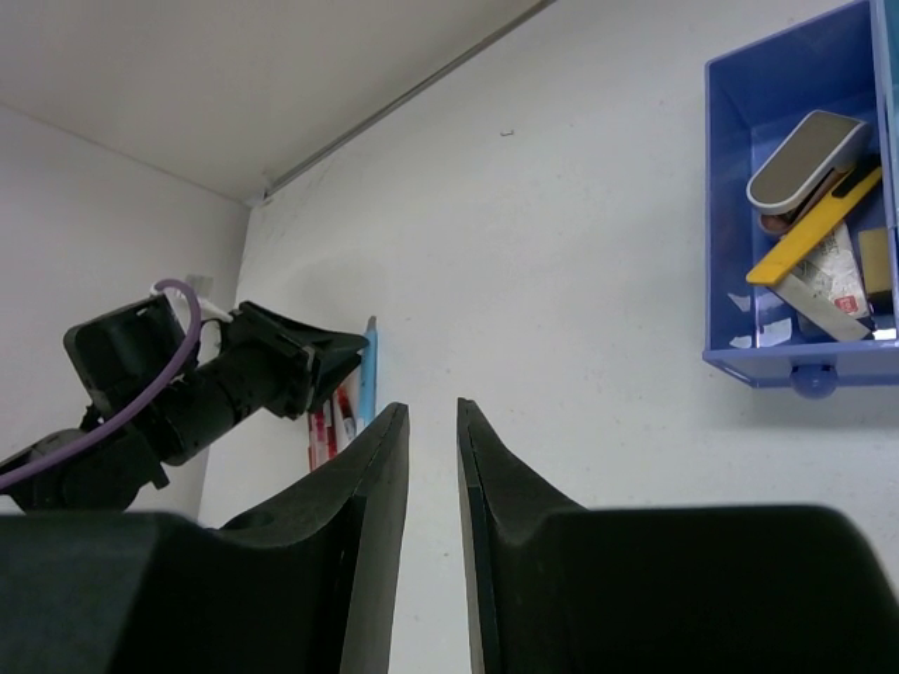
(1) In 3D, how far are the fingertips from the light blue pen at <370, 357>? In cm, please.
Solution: 41.2cm
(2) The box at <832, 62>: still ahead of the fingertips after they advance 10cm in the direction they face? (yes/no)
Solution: yes
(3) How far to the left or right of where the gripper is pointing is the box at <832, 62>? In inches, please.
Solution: 7.9in right
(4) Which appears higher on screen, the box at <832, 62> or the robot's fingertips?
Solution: the box at <832, 62>
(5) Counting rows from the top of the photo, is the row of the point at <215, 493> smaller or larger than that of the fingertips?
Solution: larger
